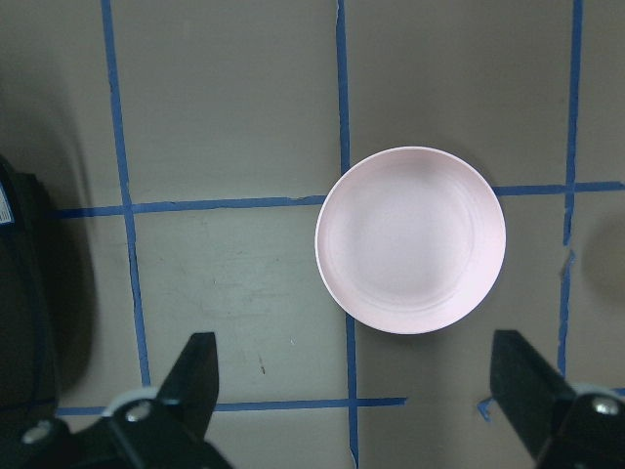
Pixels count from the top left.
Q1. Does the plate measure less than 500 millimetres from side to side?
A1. yes

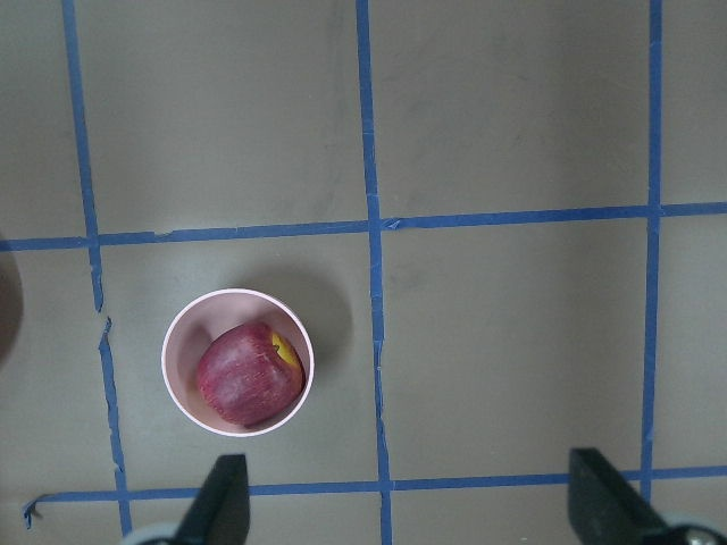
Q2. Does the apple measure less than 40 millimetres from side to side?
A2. no

